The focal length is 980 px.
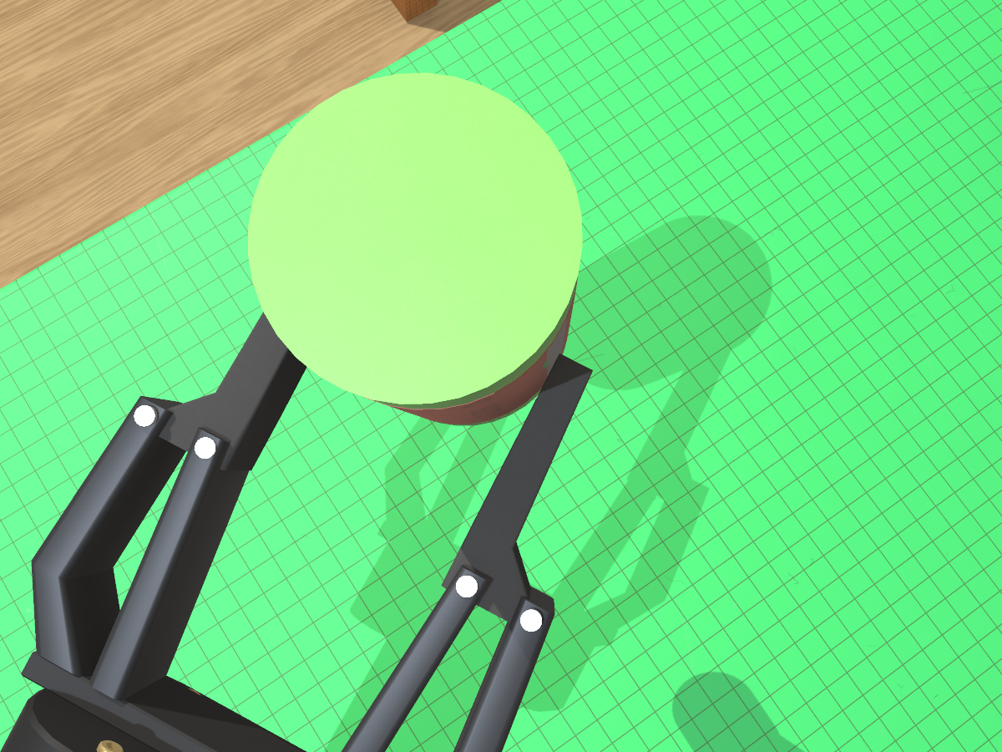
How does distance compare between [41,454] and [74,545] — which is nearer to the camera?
[74,545]

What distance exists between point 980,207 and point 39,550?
0.430 metres

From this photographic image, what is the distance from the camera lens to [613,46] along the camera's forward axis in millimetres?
476

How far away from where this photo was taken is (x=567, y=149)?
1.518ft

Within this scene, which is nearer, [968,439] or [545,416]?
[545,416]

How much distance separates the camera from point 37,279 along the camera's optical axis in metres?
0.439

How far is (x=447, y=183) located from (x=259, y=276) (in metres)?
0.033

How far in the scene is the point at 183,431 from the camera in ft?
0.693

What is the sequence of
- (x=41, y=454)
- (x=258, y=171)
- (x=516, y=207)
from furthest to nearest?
(x=258, y=171), (x=41, y=454), (x=516, y=207)

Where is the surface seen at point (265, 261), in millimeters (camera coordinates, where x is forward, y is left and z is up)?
(153, 37, 18)

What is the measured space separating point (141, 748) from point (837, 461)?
0.323 meters

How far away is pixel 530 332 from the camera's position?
0.150 metres

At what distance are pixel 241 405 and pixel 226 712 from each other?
7.3 centimetres

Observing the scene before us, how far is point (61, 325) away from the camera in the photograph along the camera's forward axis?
1.427 feet

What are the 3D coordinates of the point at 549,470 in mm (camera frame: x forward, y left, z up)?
(427, -21, -42)

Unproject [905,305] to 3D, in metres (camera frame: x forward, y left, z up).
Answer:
(0.451, -0.187, 0.033)

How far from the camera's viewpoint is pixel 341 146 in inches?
6.06

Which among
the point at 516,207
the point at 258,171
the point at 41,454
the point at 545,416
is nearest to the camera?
the point at 516,207

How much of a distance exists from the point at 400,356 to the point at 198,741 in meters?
0.108

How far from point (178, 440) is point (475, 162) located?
0.100 meters

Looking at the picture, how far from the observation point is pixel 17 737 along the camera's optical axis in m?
0.194

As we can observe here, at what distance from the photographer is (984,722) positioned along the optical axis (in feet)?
1.343

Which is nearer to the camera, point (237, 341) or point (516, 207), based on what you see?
point (516, 207)
